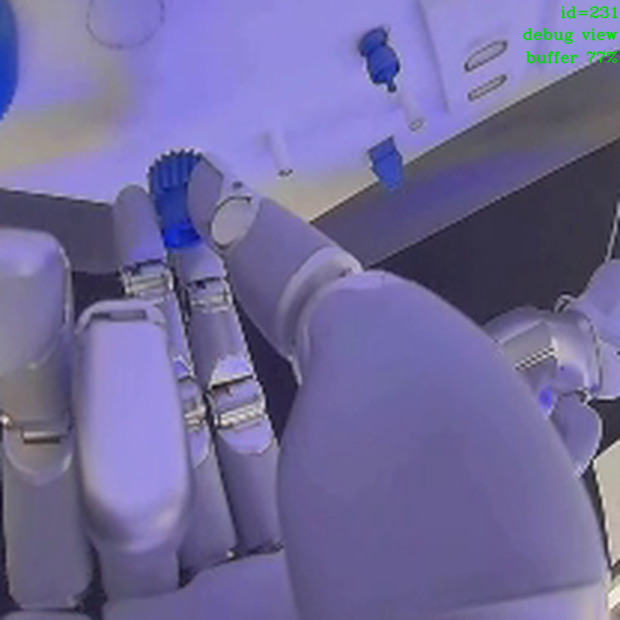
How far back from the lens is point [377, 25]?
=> 14.7 cm
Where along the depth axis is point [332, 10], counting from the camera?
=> 13.2 cm
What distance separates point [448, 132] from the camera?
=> 28.1 cm
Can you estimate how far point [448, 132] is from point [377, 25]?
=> 15.5 cm
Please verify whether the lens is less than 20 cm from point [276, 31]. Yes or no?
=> yes
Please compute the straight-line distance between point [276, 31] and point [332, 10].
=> 2.2 cm
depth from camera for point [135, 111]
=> 13.7 cm
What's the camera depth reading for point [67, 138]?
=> 13.1 cm
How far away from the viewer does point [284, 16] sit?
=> 12.6 cm
